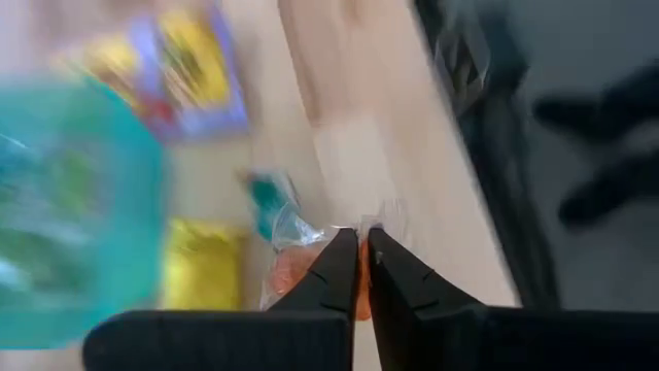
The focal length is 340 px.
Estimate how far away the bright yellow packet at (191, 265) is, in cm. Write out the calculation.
Physical size ≈ 4.3 cm
Opposite edges: (164, 263), (239, 270)
Size in the image = sqrt((239 - 164)^2 + (270 - 263)^2) = 75 px
Distance from the camera = focal length * physical size / size in the image = 340 * 4.3 / 75 = 19.5 cm
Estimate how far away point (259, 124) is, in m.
0.231
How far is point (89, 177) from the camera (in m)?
0.214
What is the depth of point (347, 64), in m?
0.239
